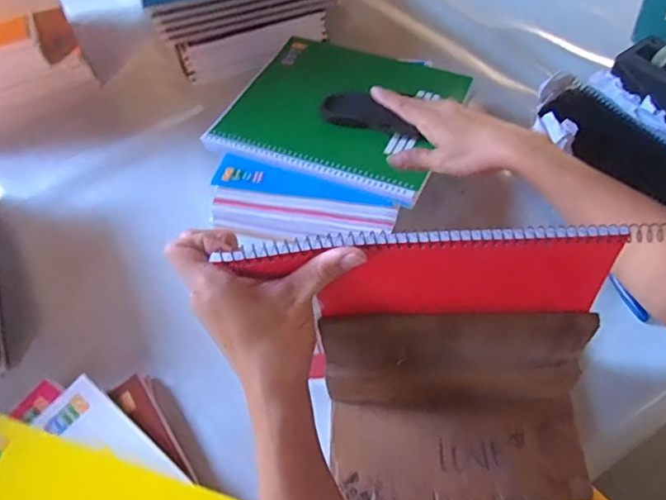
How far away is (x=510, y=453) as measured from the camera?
419 millimetres

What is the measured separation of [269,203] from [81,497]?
30.1 cm

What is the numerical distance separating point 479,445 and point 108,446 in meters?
0.297

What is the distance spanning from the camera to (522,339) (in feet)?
1.297

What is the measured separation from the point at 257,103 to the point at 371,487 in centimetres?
45.0

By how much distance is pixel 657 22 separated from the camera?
66.6 centimetres

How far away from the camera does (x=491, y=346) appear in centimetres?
40.8

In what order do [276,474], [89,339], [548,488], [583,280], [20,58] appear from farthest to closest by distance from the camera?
1. [20,58]
2. [89,339]
3. [548,488]
4. [583,280]
5. [276,474]

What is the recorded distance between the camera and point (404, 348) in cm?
41.9

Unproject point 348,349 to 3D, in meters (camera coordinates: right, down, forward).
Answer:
(0.014, 0.077, 0.417)

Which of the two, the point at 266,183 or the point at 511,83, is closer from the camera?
the point at 266,183

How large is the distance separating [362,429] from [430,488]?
0.072m

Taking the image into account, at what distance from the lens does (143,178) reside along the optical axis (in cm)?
65.8

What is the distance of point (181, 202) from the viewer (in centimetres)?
63.3

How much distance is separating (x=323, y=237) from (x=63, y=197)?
1.027ft

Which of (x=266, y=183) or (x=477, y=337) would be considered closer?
(x=477, y=337)

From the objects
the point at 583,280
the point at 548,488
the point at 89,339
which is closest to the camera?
the point at 583,280

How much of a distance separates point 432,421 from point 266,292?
0.696 feet

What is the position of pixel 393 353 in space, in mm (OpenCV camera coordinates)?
(50, 82, 423)

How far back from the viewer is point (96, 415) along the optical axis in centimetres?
47.3

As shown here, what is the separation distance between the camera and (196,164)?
66.3 cm

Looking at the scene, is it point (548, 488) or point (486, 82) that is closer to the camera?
point (548, 488)

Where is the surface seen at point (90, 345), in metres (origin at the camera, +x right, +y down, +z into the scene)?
(-0.233, 0.093, 0.557)
